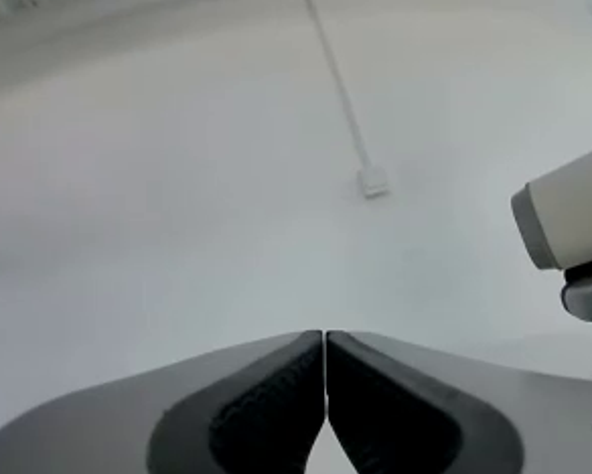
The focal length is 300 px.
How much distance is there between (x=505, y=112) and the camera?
0.875 meters

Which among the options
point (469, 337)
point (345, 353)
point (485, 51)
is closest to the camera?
point (345, 353)

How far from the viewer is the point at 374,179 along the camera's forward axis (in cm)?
81.1

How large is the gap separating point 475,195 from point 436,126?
25.4 cm

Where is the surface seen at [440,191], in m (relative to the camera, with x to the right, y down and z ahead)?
(0.433, -0.128, 0.843)

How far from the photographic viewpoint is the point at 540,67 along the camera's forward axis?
901 mm

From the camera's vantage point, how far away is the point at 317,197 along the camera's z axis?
83.8cm

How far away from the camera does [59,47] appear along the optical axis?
2.899ft

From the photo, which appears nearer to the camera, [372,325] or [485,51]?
[372,325]

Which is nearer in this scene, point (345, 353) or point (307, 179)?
point (345, 353)

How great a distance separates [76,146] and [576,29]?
7.454 ft

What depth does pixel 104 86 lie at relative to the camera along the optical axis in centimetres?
86.7

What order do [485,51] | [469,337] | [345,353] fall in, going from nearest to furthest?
[345,353]
[469,337]
[485,51]

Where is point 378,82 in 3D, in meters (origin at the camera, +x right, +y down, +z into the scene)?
(0.261, -0.497, 0.874)

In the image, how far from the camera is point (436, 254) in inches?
32.54

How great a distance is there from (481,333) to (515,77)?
95.1 cm

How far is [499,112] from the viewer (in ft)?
2.865

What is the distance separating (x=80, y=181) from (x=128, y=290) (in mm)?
367

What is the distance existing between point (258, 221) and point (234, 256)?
11.2cm

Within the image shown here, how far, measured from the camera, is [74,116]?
2.814 feet

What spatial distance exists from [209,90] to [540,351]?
1345 millimetres

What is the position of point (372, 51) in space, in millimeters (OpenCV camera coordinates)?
(250, -624, 886)
